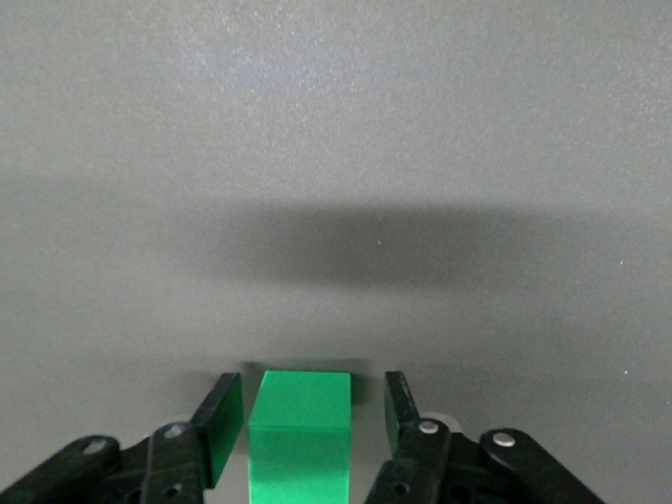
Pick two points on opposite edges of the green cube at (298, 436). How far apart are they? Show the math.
True span ≈ 3.3 cm
Opposite edges: (248, 436), (351, 436)
Apparent span = 351 − 248 = 103 px
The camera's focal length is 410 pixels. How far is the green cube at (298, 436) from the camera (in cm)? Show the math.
Depth = focal length × true span / apparent span = 410 × 3.3 / 103 = 13.1 cm
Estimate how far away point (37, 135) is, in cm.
14.2
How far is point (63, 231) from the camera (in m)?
0.150
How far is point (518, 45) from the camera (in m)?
0.132
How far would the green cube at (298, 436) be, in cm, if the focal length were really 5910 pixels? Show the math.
Depth = focal length × true span / apparent span = 5910 × 3.3 / 103 = 189.3 cm
